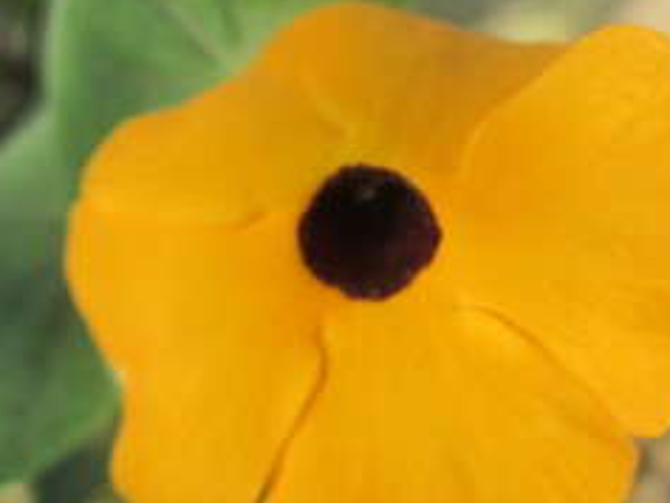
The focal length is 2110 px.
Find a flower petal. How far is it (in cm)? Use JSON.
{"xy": [603, 221], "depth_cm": 12.4}
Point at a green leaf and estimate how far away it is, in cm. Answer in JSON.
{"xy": [114, 55], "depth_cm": 14.6}
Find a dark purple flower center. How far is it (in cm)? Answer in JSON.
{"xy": [368, 233], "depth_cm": 13.5}
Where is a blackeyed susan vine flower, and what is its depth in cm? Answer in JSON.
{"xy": [402, 292], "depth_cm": 13.5}
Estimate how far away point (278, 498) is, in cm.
13.0
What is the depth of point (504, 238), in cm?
12.8
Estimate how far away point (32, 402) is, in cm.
16.0
